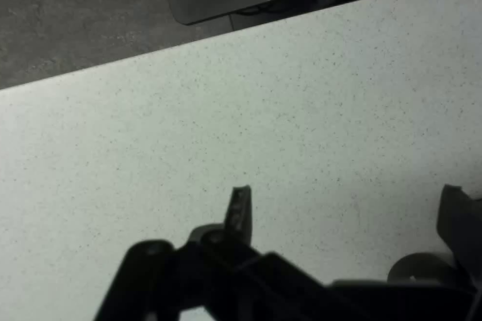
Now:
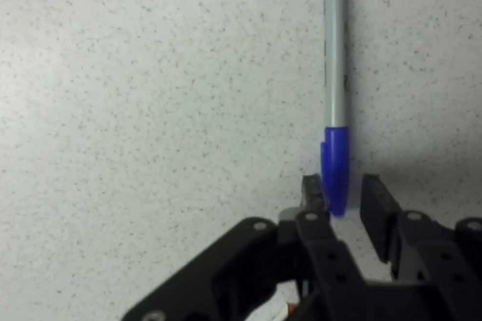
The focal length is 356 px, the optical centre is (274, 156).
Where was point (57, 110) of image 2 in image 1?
[147, 219]
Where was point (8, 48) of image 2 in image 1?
[133, 187]
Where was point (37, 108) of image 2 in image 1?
[138, 216]
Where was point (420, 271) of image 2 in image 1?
on the gripper
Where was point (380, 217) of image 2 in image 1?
on the gripper
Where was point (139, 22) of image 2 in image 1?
[199, 194]
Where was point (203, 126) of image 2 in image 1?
hidden
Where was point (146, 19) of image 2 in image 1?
[203, 193]
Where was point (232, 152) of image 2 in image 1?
hidden
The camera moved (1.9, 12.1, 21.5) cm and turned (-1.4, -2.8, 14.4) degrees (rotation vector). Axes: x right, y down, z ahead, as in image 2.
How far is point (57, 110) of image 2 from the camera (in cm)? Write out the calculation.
Same point in image 1: (147, 219)
Lens distortion: small
Without the rotation = (147, 219) rotated by (1.4, 2.8, -14.4) degrees = (185, 236)
Disparity in x = 185 - 57 = 128 px
Pixels from centre = 185 - 274 = -89 px
Depth = (focal length * move right - pixels from centre * move ahead) / disparity = (356 * 1.9 - (-89) * 21.5) / 128 = (676.4 - (-1913.5)) / 128 = 2589.9 / 128 = 20.2 cm
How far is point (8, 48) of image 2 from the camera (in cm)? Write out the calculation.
Same point in image 1: (133, 187)
Lens distortion: small
Without the rotation = (133, 187) rotated by (1.4, 2.8, -14.4) degrees = (164, 209)
Disparity in y = 209 - 48 = 161 px
Pixels from centre = 209 - 156 = 53 px
Depth = (focal length * move down - pixels from centre * move ahead) / disparity = (356 * 12.1 - 53 * 21.5) / 161 = (4307.6 - 1139.5) / 161 = 3168.1 / 161 = 19.7 cm
